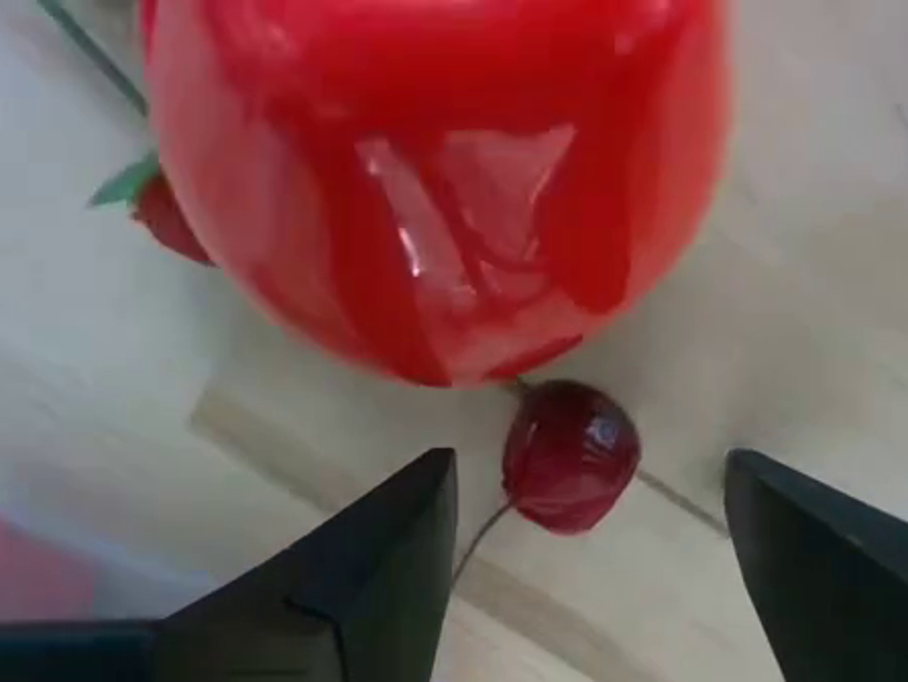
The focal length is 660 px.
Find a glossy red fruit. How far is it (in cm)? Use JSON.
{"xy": [575, 438], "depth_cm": 9.4}
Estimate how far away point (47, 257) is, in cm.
11.3
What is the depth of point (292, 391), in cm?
11.7
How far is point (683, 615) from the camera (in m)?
0.125
